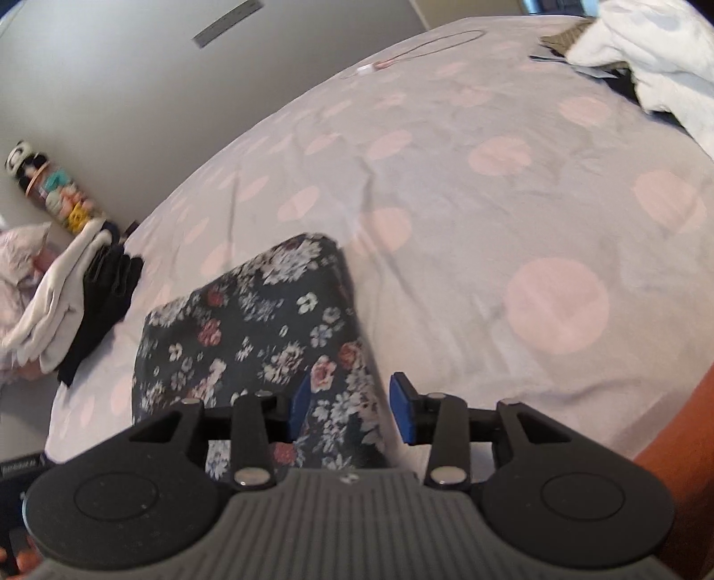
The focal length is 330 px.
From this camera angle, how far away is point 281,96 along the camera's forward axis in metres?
1.61

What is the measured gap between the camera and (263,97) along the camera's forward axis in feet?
5.22

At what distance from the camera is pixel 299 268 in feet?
0.91

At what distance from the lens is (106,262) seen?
1.903ft

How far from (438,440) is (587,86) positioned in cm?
48.1

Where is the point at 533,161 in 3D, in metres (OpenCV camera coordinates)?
(0.172, -0.128, 0.261)

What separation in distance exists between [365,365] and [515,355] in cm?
9.4

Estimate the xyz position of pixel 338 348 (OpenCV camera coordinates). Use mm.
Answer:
(-8, 33, 216)

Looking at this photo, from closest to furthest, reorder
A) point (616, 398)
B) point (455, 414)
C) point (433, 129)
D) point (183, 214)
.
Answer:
point (455, 414), point (616, 398), point (433, 129), point (183, 214)

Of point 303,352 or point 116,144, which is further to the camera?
point 116,144

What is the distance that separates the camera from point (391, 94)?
547mm

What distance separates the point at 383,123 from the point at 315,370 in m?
0.42

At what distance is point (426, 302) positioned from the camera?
232 mm

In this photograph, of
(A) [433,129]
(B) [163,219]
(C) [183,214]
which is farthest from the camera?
(B) [163,219]

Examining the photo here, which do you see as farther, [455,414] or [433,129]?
[433,129]

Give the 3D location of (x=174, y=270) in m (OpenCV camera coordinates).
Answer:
(-0.312, -0.049, 0.534)

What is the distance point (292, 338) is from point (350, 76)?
0.90 meters

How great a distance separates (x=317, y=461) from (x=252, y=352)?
0.346 feet

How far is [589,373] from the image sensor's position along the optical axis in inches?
5.68

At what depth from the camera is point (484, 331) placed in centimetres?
19.6

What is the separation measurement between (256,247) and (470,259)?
0.28m

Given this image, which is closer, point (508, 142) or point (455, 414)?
point (455, 414)

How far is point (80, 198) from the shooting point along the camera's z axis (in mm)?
1541
